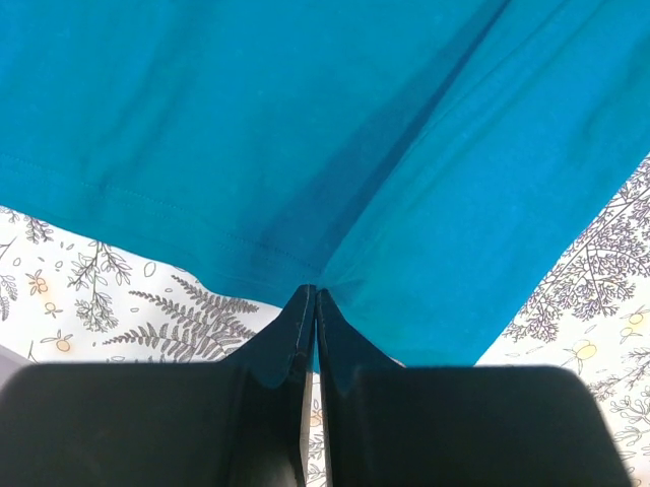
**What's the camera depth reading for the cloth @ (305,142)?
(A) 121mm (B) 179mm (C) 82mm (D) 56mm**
B

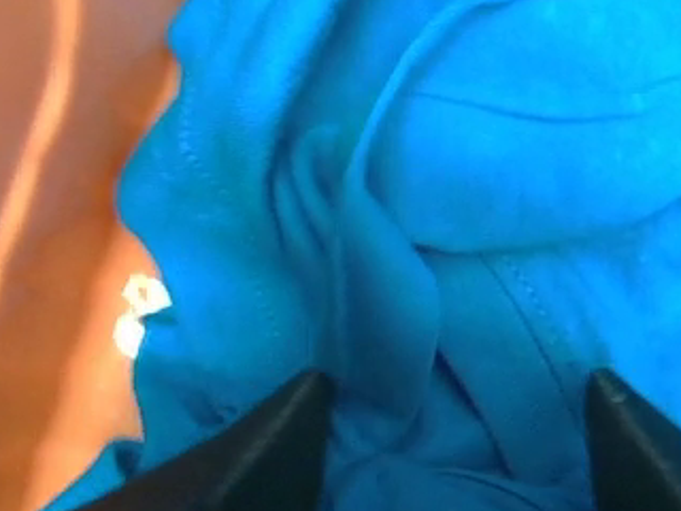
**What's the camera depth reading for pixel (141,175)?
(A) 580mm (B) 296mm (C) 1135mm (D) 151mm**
D

